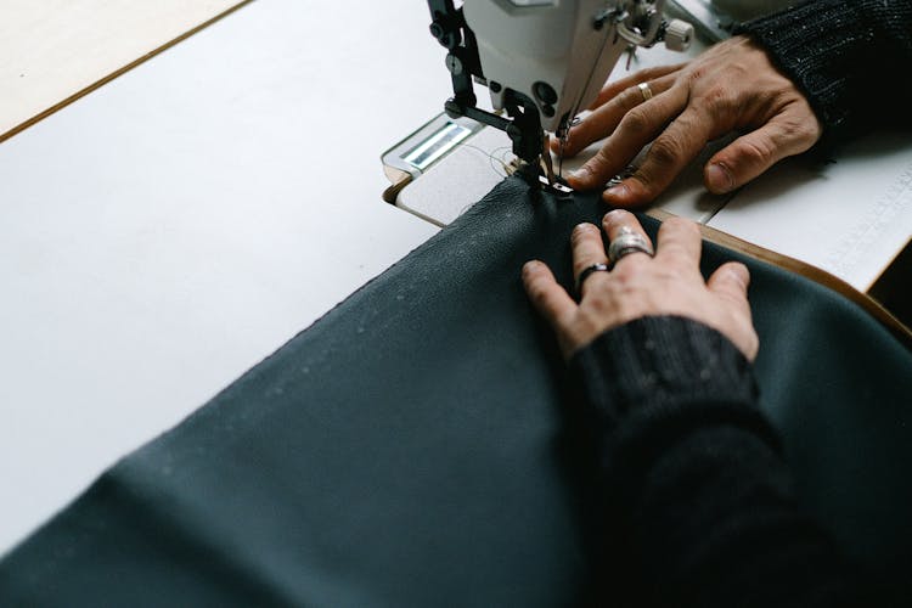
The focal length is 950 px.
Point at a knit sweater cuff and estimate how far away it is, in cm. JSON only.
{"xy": [660, 367], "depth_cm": 51.1}
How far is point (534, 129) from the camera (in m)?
0.638
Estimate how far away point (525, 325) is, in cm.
58.2
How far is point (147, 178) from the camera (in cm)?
74.6
